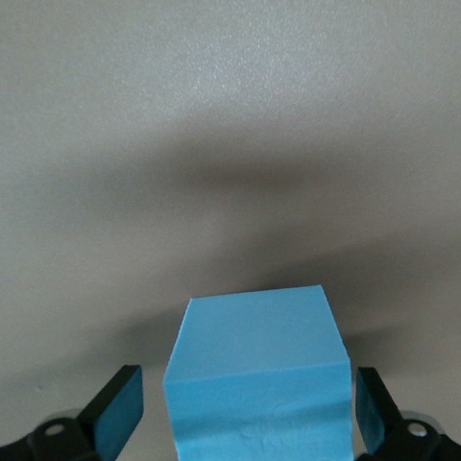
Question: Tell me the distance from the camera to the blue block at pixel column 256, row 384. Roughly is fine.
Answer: Looks like 12 cm.

